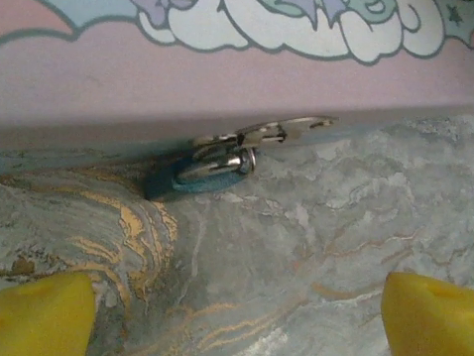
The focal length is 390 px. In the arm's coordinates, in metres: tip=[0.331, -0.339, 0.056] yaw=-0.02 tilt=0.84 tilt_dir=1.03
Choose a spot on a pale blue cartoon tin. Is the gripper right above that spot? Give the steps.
Pale blue cartoon tin: pixel (208, 59)
Spot straight below the gripper: (180, 282)
Error right in the image ≈ -0.026 m (measured parallel to the ground, though from here the point appears right of the landing spot)
Error up in the image ≈ 0.038 m
Image right, in the arm's axes = (cos(yaw), sin(yaw)) = (cos(-0.02), sin(-0.02)) = (1.000, -0.020)
Image up, in the arm's axes = (-sin(yaw), cos(yaw)) = (0.020, 1.000)
Move = error right × image right + error up × image up = -0.026 × (1.000, -0.020) + 0.038 × (0.020, 1.000) = (-0.025, 0.039) m
Goal = tip + move = (0.331, -0.339) + (-0.025, 0.039) = (0.306, -0.300) m
Length of the move = √((-0.025)² + 0.039²) = 0.046 m
Lined up (within 0.02 m)? 0.046 ≥ 0.02, so no
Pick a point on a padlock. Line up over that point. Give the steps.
Padlock: pixel (204, 172)
Spot straight below the gripper: (180, 282)
Error right in the image ≈ -0.009 m (measured parallel to the ground, though from here the point appears right of the landing spot)
Error up in the image ≈ 0.030 m
Image right, in the arm's axes = (cos(yaw), sin(yaw)) = (cos(-0.02), sin(-0.02)) = (1.000, -0.020)
Image up, in the arm's axes = (-sin(yaw), cos(yaw)) = (0.020, 1.000)
Move = error right × image right + error up × image up = -0.009 × (1.000, -0.020) + 0.030 × (0.020, 1.000) = (-0.008, 0.030) m
Goal = tip + move = (0.331, -0.339) + (-0.008, 0.030) = (0.323, -0.309) m
Length of the move = √((-0.008)² + 0.030²) = 0.031 m
Lined up before the move (within 0.02 m)? 0.031 ≥ 0.02, so no
